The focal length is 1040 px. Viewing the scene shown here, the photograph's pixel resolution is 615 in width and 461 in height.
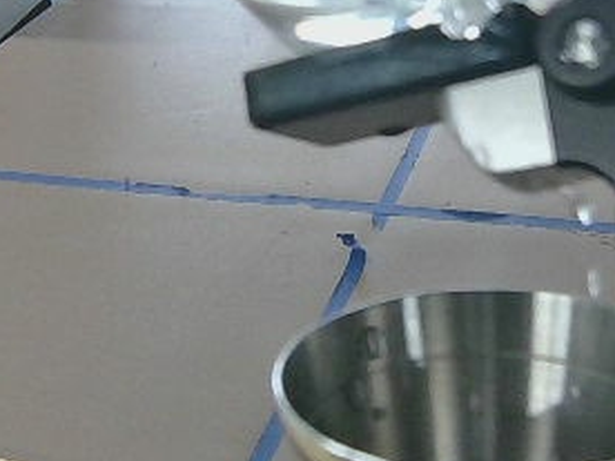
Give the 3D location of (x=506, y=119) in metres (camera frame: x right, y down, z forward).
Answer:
(0.033, -0.018, 0.167)

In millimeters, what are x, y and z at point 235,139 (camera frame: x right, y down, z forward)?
(-50, -64, 726)

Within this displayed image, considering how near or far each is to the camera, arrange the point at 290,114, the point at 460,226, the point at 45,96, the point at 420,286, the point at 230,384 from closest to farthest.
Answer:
the point at 290,114 < the point at 230,384 < the point at 420,286 < the point at 460,226 < the point at 45,96

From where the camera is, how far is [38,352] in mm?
561

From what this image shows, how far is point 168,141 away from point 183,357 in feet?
0.761

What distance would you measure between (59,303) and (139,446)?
5.10 inches

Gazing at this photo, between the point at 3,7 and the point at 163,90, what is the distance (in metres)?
0.366

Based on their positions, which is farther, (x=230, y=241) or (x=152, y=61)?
(x=152, y=61)

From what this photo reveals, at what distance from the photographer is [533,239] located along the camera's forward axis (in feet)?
1.918

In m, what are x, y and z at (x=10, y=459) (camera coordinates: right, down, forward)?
(-0.136, 0.105, 0.500)

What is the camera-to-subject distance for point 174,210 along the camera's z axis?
2.162 ft

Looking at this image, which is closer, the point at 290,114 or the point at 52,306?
the point at 290,114

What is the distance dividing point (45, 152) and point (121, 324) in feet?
0.712

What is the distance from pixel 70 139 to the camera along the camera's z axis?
0.755m

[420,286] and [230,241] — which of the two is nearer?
[420,286]

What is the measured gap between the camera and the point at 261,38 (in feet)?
2.817

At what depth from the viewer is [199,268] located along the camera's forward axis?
1.982 feet

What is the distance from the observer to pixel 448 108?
0.575 ft

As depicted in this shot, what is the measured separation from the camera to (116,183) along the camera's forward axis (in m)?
0.697

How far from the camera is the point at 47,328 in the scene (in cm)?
57.8

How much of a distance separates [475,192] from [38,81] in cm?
39.4

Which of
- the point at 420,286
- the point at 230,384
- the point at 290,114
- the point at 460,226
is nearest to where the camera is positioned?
the point at 290,114

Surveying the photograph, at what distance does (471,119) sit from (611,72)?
0.091ft
